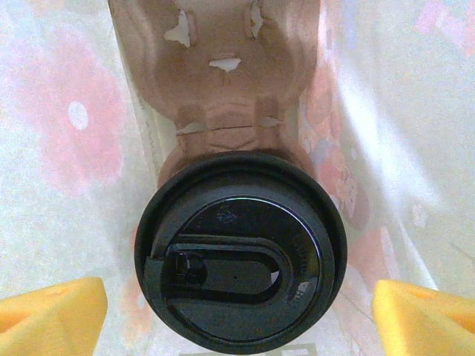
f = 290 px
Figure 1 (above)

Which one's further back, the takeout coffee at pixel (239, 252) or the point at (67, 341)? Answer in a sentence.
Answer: The farther one is the takeout coffee at pixel (239, 252).
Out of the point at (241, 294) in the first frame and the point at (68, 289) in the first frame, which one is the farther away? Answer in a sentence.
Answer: That's the point at (241, 294) in the first frame.
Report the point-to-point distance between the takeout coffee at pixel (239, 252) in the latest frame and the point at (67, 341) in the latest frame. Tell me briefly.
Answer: Approximately 6.0 centimeters.
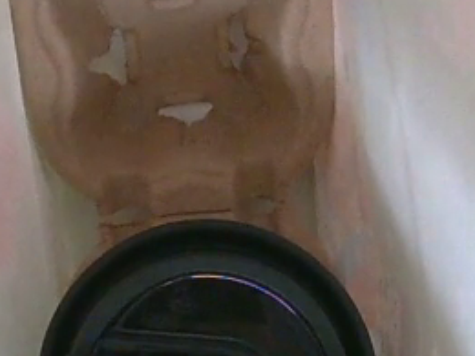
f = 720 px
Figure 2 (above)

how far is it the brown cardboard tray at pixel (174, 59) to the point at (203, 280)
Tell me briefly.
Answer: Roughly 11.2 centimeters in a straight line.
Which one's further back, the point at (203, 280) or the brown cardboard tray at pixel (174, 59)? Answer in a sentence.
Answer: The more distant is the brown cardboard tray at pixel (174, 59).
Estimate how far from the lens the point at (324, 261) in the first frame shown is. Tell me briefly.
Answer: Close to 11.4 centimeters.
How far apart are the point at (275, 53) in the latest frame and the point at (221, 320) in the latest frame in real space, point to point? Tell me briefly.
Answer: Estimated: 11.2 centimeters.
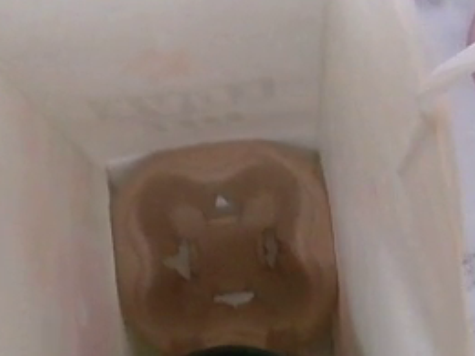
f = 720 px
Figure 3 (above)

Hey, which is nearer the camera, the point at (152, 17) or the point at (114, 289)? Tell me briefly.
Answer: The point at (152, 17), by the look of it.
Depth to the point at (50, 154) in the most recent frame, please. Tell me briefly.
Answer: Somewhere near 28.1 centimeters.
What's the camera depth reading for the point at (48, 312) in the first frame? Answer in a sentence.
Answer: It's roughly 6.9 centimeters from the lens.
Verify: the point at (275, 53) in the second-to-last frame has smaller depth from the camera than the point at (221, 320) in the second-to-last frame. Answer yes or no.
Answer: No.
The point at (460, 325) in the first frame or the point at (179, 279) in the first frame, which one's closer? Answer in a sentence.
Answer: The point at (460, 325) in the first frame is closer.
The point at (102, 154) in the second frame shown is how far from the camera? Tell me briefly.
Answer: 26.1 centimeters, roughly.
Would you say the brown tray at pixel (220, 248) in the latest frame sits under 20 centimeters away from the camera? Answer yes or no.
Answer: No.
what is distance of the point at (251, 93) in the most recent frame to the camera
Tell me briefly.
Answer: 29.5 centimeters or so.
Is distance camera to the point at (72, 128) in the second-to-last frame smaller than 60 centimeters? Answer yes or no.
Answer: Yes.
